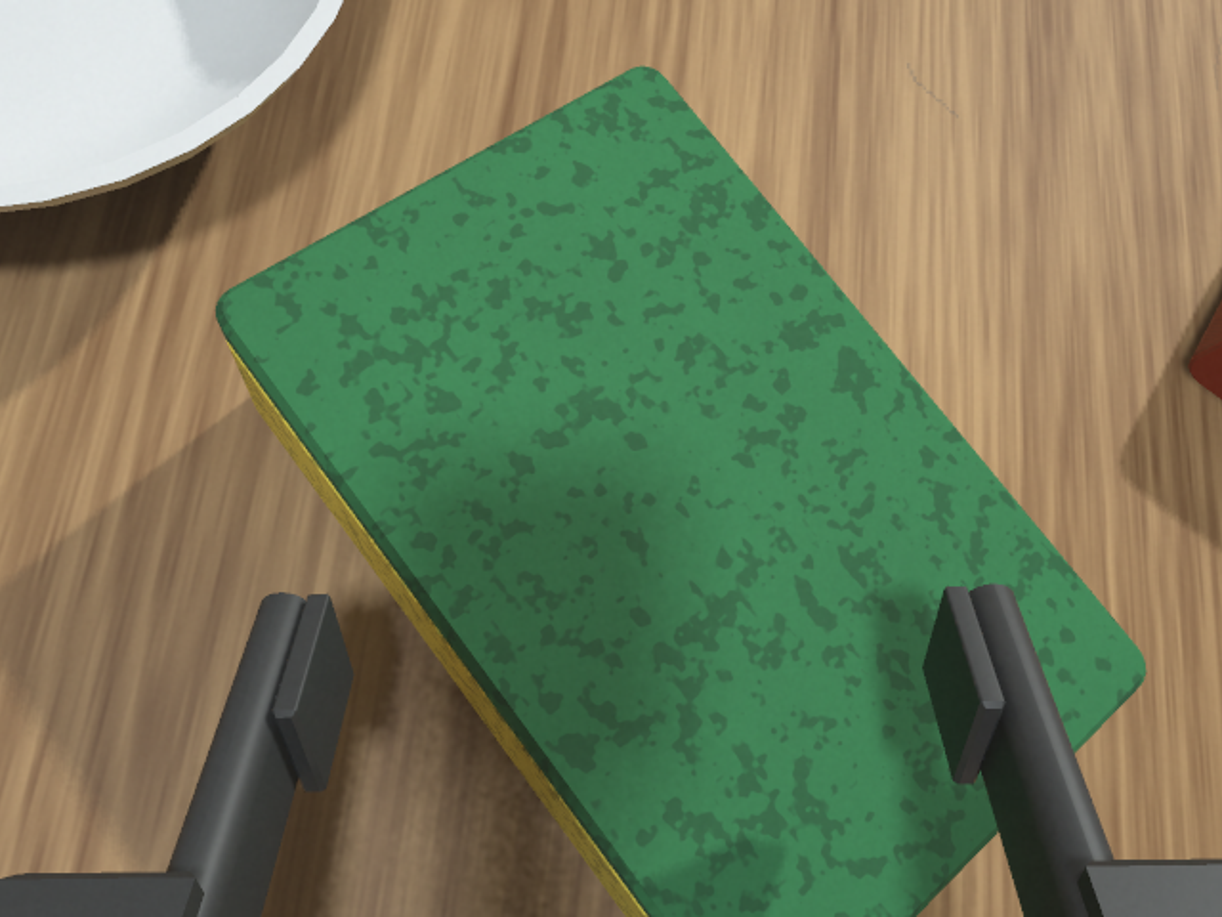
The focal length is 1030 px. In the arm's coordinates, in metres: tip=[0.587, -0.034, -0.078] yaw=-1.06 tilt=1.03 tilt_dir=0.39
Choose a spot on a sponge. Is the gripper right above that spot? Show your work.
Sponge: at (663, 511)
Going straight down, the gripper lands at: (611, 648)
Gap right in the picture ≈ 0.007 m
Gap up in the picture ≈ 0.017 m
Picture right, in the arm's axes = (cos(yaw), sin(yaw)) = (cos(-1.06), sin(-1.06)) = (0.489, -0.872)
Picture up, in the arm's axes = (-sin(yaw), cos(yaw)) = (0.872, 0.489)
Move = gap right · picture right + gap up · picture up = 0.007 · (0.489, -0.872) + 0.017 · (0.872, 0.489) = (0.018, 0.002) m
New position = tip + move = (0.587, -0.034) + (0.018, 0.002) = (0.605, -0.032) m
Length of the move = √(0.018² + 0.002²) = 0.018 m
Lined up (within 0.02 m)? 0.018 < 0.02, so yes
